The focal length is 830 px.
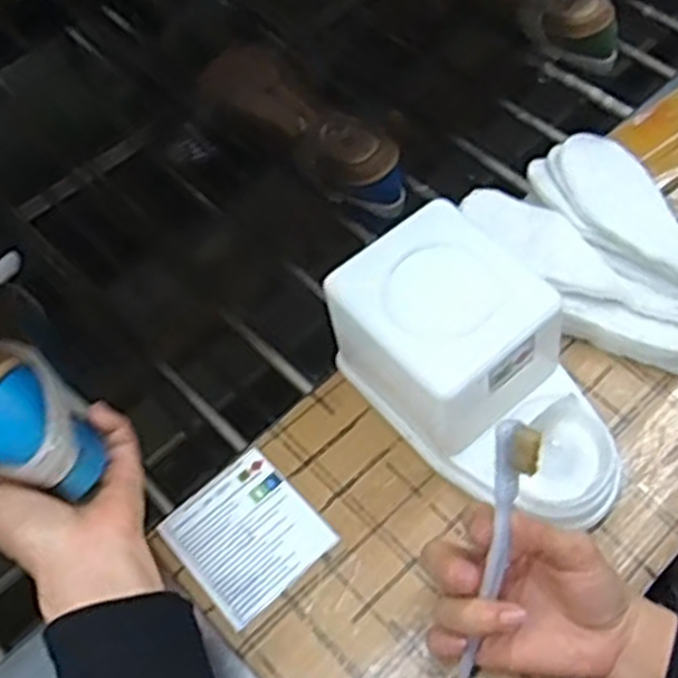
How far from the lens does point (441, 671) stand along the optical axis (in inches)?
18.22

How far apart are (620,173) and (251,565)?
0.360 metres

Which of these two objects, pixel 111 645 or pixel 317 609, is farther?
pixel 317 609

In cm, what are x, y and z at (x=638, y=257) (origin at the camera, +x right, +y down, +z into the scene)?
(20.5, -5.6, 55.1)

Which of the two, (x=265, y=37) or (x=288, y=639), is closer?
(x=288, y=639)

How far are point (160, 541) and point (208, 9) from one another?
0.682 metres

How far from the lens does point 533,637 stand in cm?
43.6

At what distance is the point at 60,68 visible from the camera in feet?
3.043

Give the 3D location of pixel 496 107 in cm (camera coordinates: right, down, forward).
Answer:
(14.5, -21.3, 75.0)

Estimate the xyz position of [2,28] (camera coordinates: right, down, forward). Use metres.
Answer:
(-0.346, -0.323, 0.898)

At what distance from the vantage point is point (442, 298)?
46.2 centimetres

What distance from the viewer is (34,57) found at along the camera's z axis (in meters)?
0.914

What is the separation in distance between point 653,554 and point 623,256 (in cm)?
19.9

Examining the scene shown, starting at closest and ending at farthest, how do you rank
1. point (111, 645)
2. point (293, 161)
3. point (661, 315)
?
point (111, 645) → point (661, 315) → point (293, 161)

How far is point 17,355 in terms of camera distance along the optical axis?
485 millimetres

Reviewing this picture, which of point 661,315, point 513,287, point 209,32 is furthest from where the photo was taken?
point 209,32

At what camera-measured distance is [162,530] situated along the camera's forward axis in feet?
1.753

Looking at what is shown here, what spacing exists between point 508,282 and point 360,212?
0.275 m

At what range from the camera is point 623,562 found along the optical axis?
47.9 centimetres

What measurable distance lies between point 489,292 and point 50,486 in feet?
0.840

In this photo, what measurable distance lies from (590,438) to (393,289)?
15.0 centimetres

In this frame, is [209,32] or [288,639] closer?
[288,639]

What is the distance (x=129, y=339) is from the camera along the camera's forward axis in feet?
3.279
